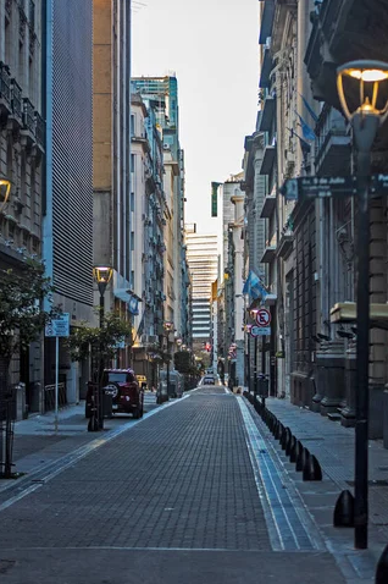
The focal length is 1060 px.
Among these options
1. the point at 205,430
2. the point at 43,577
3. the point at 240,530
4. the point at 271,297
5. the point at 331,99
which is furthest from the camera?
the point at 271,297

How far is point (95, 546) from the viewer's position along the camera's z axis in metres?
10.7

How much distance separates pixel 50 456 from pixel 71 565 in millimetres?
11367

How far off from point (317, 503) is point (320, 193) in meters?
5.22

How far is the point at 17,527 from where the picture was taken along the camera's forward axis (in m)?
12.0

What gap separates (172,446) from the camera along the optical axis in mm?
23383

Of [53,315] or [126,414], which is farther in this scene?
[126,414]

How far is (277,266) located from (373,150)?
1586 inches

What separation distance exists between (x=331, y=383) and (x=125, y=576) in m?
25.0

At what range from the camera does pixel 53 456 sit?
20.9 m

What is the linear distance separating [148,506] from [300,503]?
1955 mm

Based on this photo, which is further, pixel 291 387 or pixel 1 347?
pixel 291 387

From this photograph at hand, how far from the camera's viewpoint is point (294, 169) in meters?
48.7

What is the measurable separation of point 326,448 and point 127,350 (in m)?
54.4

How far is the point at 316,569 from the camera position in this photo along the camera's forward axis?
9.40 meters

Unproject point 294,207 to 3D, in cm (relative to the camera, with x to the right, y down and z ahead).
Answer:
(423, -356, 4484)

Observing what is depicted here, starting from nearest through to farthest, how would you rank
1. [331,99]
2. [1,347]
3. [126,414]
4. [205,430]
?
[1,347] → [331,99] → [205,430] → [126,414]

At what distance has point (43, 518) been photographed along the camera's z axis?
12.6m

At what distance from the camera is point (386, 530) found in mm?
11338

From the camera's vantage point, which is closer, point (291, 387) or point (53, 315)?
point (53, 315)

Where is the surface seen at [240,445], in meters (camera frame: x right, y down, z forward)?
(1.05, 3.43, 23.84)

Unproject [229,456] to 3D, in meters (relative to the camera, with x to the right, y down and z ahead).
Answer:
(0.71, 3.23, 20.95)

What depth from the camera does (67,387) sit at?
151 feet
